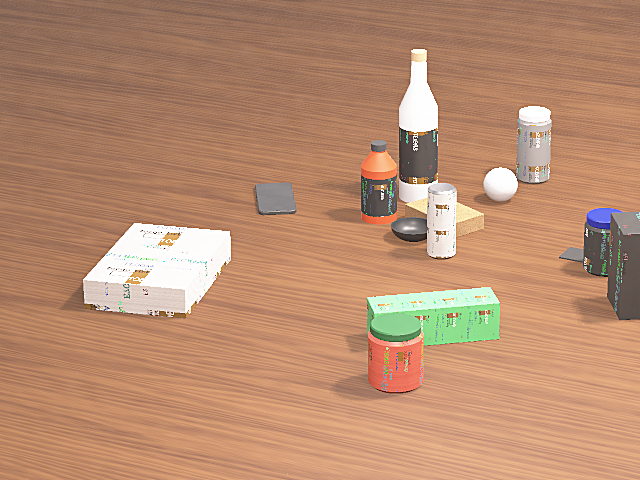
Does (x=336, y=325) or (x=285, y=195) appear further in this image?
(x=285, y=195)

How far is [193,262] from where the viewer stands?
3703mm

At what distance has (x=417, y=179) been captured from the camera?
4082 mm

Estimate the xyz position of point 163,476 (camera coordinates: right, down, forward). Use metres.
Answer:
(-0.233, 0.352, 3.102)

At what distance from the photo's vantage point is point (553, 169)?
426.6 centimetres

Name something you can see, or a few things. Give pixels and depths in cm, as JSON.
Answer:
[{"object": "phone", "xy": [275, 199], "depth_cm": 411.1}, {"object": "box", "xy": [157, 270], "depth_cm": 367.2}]

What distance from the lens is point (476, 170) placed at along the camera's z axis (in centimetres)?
426.7

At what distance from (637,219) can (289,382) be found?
0.682 m

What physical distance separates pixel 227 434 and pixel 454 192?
797 mm

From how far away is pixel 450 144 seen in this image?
14.475 feet

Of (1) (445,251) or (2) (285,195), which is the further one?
(2) (285,195)

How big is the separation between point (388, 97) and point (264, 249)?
0.910m

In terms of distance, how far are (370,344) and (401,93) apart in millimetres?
1487

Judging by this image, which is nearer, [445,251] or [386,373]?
[386,373]

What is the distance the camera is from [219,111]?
4631 millimetres

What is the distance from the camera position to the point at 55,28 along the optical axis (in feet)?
17.182

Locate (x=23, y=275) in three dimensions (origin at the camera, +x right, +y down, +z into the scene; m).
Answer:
(-0.540, 0.065, 3.802)

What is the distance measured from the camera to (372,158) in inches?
156.45
